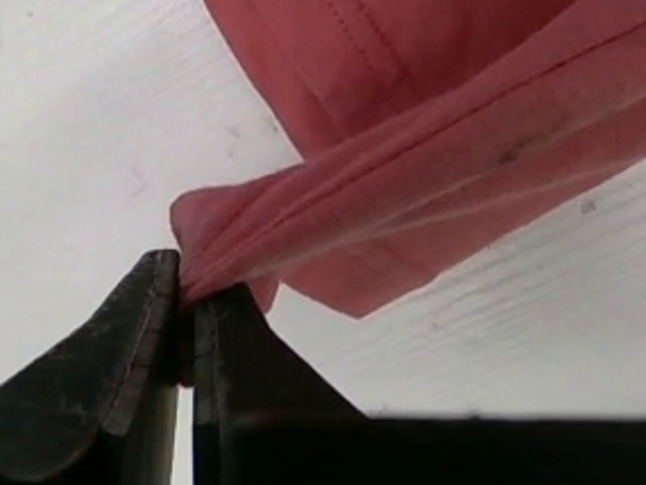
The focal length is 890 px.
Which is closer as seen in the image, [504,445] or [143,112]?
[504,445]

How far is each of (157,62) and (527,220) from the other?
9.8cm

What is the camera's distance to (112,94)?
225mm

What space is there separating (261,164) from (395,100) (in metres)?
0.038

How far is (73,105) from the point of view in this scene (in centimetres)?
22.9

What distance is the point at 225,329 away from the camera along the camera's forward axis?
106mm

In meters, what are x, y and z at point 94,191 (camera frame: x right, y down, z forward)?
(-0.063, -0.014, 0.237)

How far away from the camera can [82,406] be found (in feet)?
0.273

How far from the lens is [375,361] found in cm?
24.0

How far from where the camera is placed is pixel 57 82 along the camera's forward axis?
0.227 metres

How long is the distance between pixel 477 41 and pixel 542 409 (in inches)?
3.75

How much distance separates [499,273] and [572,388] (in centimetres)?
3.5

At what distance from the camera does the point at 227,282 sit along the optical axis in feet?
0.430

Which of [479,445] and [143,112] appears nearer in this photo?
[479,445]

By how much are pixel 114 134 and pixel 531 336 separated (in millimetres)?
118

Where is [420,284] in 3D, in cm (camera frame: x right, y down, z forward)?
(2.4, 1.0, 22.6)

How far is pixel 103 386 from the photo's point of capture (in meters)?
0.089

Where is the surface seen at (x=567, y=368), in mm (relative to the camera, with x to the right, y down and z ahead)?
(60, 31, 229)

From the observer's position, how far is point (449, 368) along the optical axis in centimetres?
23.6
